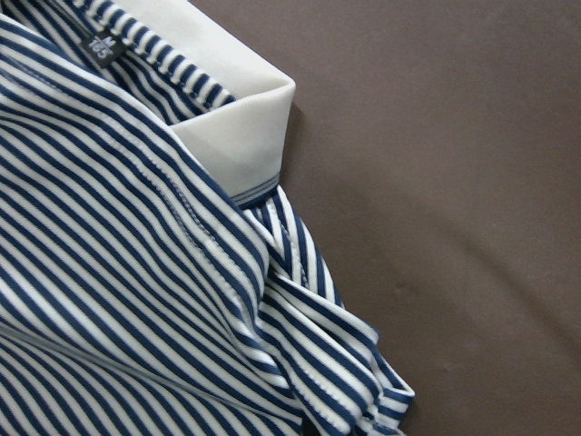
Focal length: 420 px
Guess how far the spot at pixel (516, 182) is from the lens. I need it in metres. The camera is 0.167 m from the spot at pixel (516, 182).
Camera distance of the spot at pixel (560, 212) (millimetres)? Approximately 165 mm.
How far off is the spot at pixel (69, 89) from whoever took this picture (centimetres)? I'd say 16.1 cm.
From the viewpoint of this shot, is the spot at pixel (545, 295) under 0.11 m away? no
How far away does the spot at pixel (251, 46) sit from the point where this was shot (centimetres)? Estimated at 17.9 cm.
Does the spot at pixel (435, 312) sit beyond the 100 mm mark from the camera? yes
